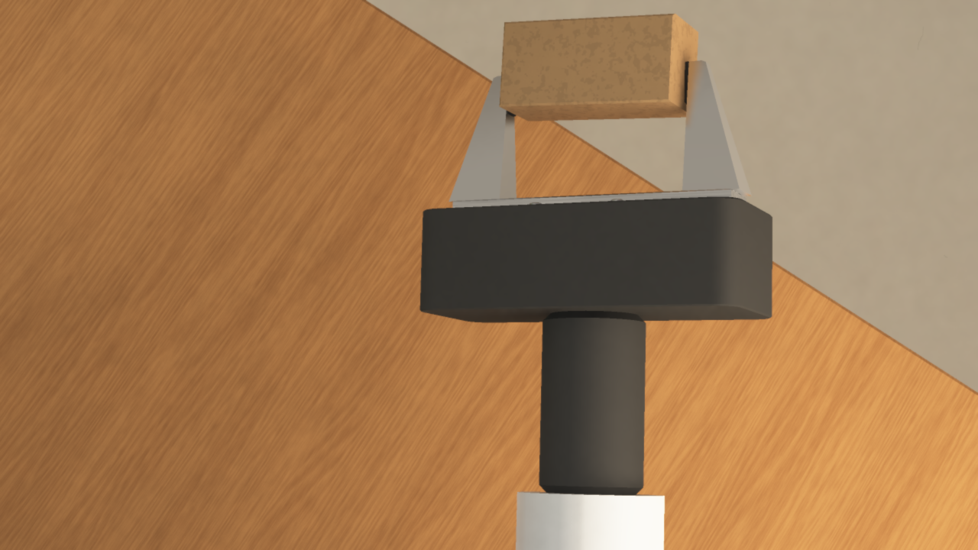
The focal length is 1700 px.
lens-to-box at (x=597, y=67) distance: 0.67 m
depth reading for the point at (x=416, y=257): 0.89 m
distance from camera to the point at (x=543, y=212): 0.66 m
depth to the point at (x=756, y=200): 1.84 m
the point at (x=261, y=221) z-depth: 0.88 m
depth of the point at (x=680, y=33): 0.67 m
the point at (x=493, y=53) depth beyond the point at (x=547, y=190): 0.94 m
